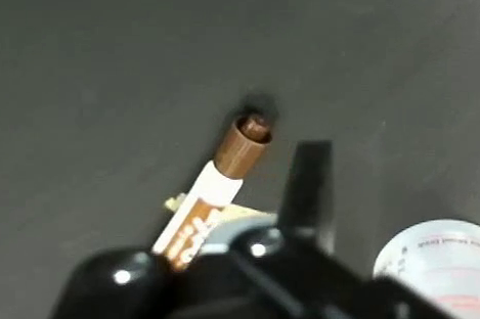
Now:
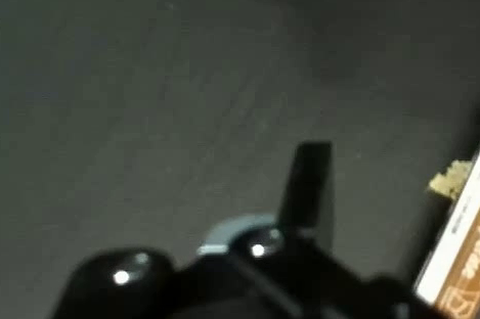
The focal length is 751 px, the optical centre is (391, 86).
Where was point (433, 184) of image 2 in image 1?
[167, 203]
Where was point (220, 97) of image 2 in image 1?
[54, 128]
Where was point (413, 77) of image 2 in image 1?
[166, 142]
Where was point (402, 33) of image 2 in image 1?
[163, 118]
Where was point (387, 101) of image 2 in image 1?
[149, 151]
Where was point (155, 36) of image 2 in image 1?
[25, 88]
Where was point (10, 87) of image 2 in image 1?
out of view
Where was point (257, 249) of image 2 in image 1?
on the gripper
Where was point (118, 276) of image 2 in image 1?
on the gripper
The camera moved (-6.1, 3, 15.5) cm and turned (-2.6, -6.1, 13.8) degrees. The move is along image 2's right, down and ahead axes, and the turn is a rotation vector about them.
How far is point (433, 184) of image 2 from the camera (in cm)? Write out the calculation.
In image 1: (167, 203)
Lens distortion: small
Without the rotation = (167, 203) rotated by (2.6, 6.1, -13.8) degrees = (281, 205)
Shift in x = 281 − 433 = -152 px
Pixels from centre = 281 − 391 = -110 px
Depth = (focal length × move right − pixels from centre × move ahead) / shift = (751 × (-6.1) − (-110) × 15.5) / (-152) = (-4581.1 − (-1705)) / (-152) = -2876.1 / (-152) = 18.9 cm
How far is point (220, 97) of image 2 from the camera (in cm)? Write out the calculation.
In image 1: (54, 128)
Lens distortion: small
Without the rotation = (54, 128) rotated by (2.6, 6.1, -13.8) degrees = (161, 160)
Shift in y = 160 − 97 = 63 px
Pixels from centre = 160 − 86 = 74 px
Depth = (focal length × move down − pixels from centre × move ahead) / shift = (751 × 3 − 74 × 15.5) / 63 = (2253 − 1147) / 63 = 1106 / 63 = 17.6 cm
